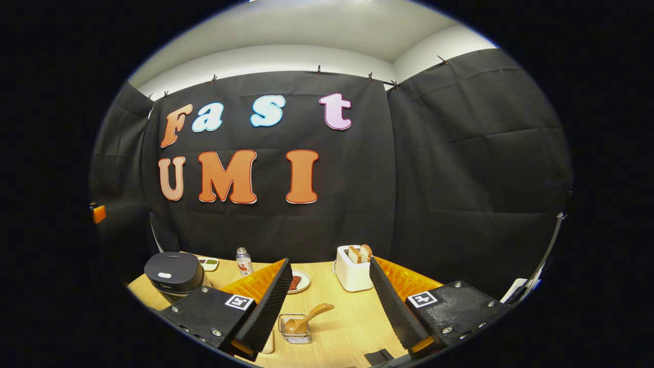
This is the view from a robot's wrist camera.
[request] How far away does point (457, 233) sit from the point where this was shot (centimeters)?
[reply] Its depth is about 55 cm.
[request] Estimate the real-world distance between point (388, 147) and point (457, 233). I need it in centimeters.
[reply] It comes to 68 cm.
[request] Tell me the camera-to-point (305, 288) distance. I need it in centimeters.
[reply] Its depth is about 53 cm.
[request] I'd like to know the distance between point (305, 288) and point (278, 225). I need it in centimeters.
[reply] I get 40 cm.
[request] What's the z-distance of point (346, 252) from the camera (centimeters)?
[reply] It's roughly 62 cm from the lens.
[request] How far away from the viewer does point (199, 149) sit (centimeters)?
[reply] Roughly 70 cm.
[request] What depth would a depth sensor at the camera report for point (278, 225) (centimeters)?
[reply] 82 cm or so.
